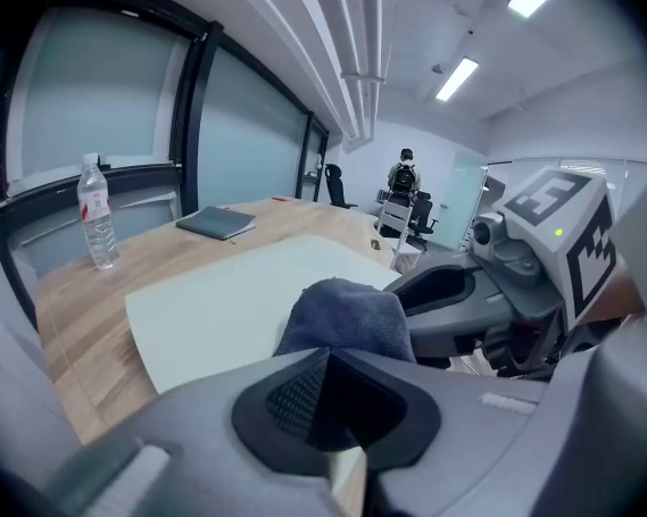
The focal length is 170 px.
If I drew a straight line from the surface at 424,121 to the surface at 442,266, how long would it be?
roughly 472 cm
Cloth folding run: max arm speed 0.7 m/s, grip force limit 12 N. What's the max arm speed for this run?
The max arm speed is 0.7 m/s.
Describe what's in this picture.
A gripper camera looks over a wooden table with a pale sheet, a dark blue-grey cloth, a dark notebook and a clear water bottle, with a second device carrying black-and-white markers at right and a person wearing a backpack in the background.
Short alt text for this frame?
Wrist view of an office table
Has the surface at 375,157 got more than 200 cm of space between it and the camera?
yes
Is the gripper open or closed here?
I can't tell for sure, as the jaws aren't clearly visible around the cloth.
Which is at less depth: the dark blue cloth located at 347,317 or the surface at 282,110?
the dark blue cloth located at 347,317
